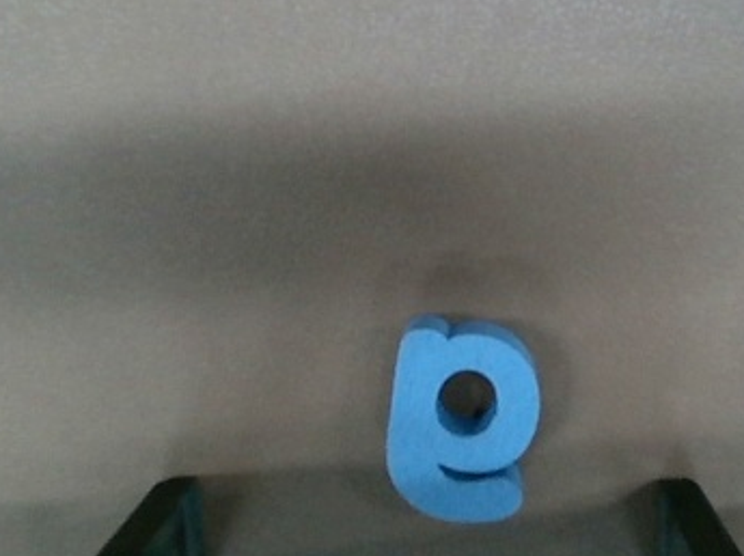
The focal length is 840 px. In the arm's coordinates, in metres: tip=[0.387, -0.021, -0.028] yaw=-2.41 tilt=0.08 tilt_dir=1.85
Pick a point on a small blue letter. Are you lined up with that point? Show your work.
Small blue letter: at (451, 464)
Spot straight below the gripper: (429, 496)
Error right in the picture ≈ 0.007 m
Error up in the picture ≈ 0.021 m
Picture right, in the arm's axes = (cos(yaw), sin(yaw)) = (cos(-2.41), sin(-2.41)) = (-0.744, -0.668)
Picture up, in the arm's axes = (-sin(yaw), cos(yaw)) = (0.668, -0.744)
Move = error right × picture right + error up × picture up = 0.007 × (-0.744, -0.668) + 0.021 × (0.668, -0.744) = (0.009, -0.020) m
New position = tip + move = (0.387, -0.021) + (0.009, -0.020) = (0.396, -0.041) m
Distance to move = √(0.009² + (-0.020)²) = 0.022 m
Lined up (within 0.02 m)? 0.022 ≥ 0.02, so no
